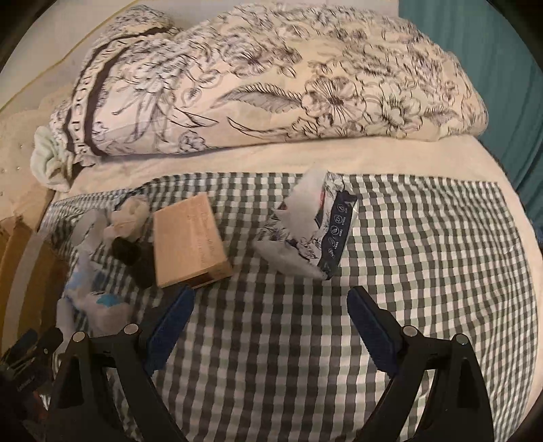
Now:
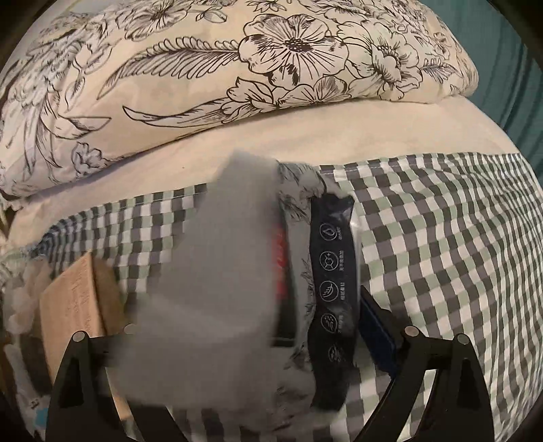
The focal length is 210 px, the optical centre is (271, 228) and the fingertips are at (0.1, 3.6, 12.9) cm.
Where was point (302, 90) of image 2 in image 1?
[335, 128]
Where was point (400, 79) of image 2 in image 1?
[403, 123]
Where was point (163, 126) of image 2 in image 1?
[251, 136]
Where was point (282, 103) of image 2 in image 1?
[322, 135]
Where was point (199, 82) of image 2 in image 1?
[277, 116]
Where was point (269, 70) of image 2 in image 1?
[317, 116]
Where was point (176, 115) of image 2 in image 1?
[260, 131]
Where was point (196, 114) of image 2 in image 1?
[272, 133]
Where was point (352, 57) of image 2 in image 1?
[368, 110]
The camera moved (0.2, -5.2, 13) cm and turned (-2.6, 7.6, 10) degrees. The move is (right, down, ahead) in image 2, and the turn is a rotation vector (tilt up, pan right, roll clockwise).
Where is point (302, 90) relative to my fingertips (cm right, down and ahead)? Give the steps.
Match in image 1: (335, 128)
Lens distortion: too large to triangulate
Depth ≈ 16.2 cm
Right of the camera ≈ 2.9 cm
Down from the camera ≈ -12.7 cm
Offset = (right, down, depth) - fingertips = (2.9, -12.7, 16.2) - (0.1, 3.6, 12.9) = (2.8, -16.3, 3.3) cm
Between the fingers? no
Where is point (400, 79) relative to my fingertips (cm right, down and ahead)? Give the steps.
Match in image 1: (403, 123)
Lens distortion: too large to triangulate
Depth ≈ 16.7 cm
Right of the camera ≈ 15.4 cm
Down from the camera ≈ -17.9 cm
Offset = (right, down, depth) - fingertips = (15.4, -17.9, 16.7) - (0.1, 3.6, 12.9) = (15.3, -21.5, 3.8) cm
Between the fingers? no
